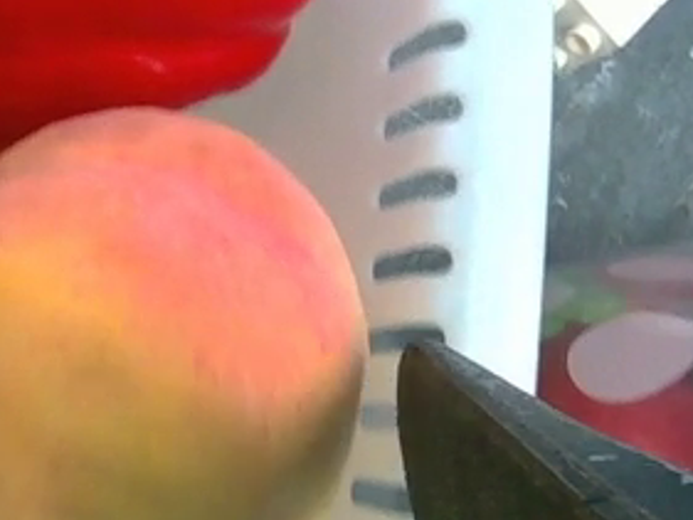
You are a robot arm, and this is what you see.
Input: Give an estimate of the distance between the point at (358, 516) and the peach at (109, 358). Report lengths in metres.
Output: 0.054m
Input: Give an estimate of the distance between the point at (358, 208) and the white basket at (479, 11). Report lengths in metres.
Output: 0.035m
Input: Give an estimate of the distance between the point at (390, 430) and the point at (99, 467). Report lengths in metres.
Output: 0.050m
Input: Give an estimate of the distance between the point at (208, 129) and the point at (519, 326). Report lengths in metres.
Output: 0.054m
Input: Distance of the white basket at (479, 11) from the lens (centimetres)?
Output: 16.9cm
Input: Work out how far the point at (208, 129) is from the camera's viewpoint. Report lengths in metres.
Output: 0.151m
